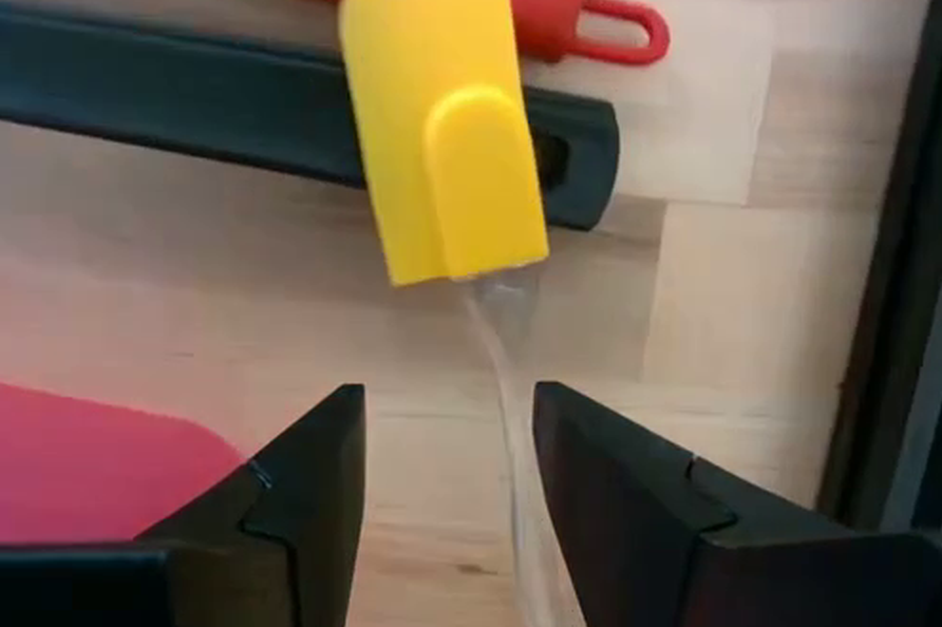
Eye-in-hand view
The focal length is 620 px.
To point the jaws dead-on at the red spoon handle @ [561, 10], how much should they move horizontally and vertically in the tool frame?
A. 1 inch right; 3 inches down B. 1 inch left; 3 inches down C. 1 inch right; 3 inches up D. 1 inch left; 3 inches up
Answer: C
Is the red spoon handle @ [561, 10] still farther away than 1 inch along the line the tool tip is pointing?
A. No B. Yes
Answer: B
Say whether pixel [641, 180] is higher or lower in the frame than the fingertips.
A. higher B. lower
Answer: A
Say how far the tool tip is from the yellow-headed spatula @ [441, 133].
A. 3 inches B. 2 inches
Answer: B
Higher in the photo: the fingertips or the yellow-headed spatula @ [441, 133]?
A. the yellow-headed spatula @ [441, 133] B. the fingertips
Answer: A
